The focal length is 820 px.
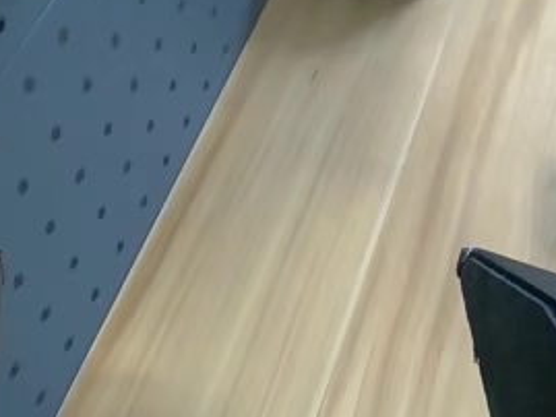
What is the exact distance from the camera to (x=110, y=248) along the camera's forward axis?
33.7 centimetres

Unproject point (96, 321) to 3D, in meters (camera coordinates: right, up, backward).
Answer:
(-0.078, -0.048, -0.336)

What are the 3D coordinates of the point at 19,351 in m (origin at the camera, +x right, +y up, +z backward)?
(-0.095, -0.053, -0.285)

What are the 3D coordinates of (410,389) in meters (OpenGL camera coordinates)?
(0.050, -0.070, -0.312)

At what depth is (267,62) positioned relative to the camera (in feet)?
1.411

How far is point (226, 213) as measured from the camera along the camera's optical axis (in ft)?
1.224

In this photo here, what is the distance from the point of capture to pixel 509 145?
1.248 feet

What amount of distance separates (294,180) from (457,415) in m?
0.134

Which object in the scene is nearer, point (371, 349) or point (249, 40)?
point (371, 349)

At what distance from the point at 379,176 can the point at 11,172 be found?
17.7 centimetres

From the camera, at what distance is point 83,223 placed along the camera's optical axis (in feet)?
1.026

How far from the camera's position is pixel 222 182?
0.385 m

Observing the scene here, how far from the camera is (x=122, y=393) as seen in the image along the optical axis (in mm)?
323

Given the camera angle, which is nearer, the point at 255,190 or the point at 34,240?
the point at 34,240

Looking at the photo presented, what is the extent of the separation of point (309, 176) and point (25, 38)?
6.35 inches

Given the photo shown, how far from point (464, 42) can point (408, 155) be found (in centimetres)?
8.1

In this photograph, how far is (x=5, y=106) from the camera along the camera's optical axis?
0.836 ft

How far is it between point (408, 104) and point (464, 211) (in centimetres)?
7.0

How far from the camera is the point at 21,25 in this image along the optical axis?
25.5 centimetres

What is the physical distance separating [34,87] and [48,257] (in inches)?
2.52

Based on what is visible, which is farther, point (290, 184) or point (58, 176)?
point (290, 184)
